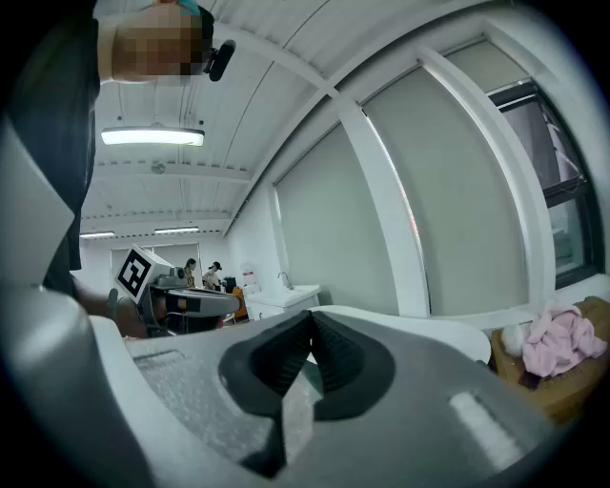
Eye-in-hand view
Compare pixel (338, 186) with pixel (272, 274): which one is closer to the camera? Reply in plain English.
Pretty sure it's pixel (338, 186).
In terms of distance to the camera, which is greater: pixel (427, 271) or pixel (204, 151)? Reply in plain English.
Pixel (204, 151) is the more distant one.
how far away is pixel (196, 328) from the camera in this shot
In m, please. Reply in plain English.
It's about 0.16 m away.
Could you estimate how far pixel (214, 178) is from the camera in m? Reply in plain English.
Around 2.13 m.
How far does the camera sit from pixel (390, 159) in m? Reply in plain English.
Its depth is about 1.09 m.
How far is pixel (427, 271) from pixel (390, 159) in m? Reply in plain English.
Straight line: 1.00 m.
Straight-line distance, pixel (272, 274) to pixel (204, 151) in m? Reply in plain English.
About 2.29 m apart.
